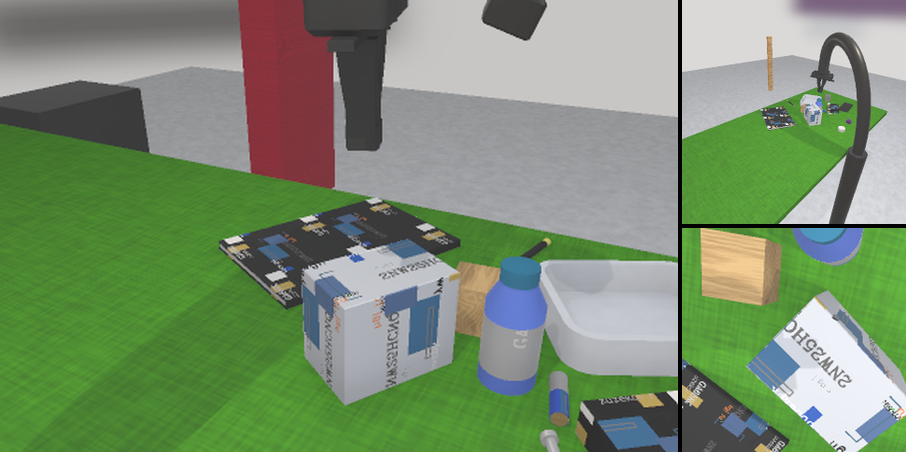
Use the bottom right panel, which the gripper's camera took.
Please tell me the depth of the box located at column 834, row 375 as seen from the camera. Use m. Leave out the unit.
0.199

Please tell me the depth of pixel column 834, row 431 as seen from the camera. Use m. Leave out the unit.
0.208

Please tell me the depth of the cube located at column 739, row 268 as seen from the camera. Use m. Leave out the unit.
0.241

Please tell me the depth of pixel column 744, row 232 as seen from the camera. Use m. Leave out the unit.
0.284

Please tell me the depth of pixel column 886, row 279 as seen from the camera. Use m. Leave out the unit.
0.263

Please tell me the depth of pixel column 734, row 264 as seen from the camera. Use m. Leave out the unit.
0.241

